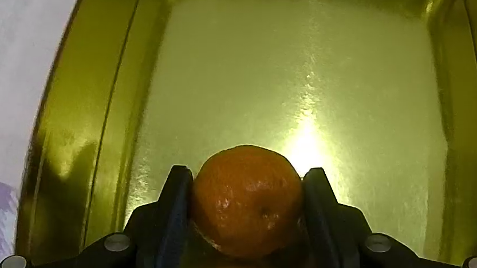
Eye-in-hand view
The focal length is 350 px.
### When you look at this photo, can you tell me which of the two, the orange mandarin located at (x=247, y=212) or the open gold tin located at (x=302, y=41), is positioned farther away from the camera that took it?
the open gold tin

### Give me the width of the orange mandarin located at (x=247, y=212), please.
3.4 centimeters

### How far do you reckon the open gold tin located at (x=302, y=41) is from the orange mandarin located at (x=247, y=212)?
8.5 centimeters

